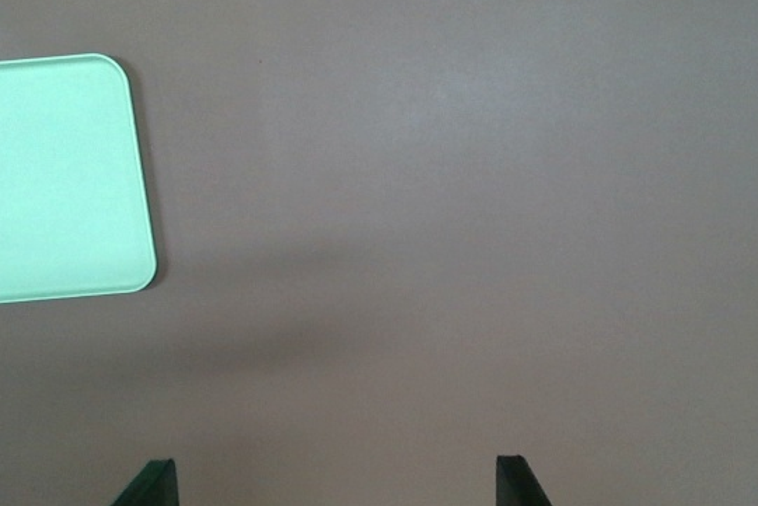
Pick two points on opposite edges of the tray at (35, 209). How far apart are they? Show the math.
Physical span ≈ 26.7 cm
Opposite edges: (19, 61), (39, 298)
Span in the image = √((39 - 19)² + (298 - 61)²) = 238 px
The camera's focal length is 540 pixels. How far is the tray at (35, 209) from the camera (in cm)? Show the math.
Depth = focal length × physical span / span in the image = 540 × 26.7 / 238 = 60.6 cm
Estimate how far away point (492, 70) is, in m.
0.597
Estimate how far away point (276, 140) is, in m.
0.609
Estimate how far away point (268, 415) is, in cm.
67.0
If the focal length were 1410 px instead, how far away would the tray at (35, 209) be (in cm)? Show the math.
Depth = focal length × physical span / span in the image = 1410 × 26.7 / 238 = 158.2 cm
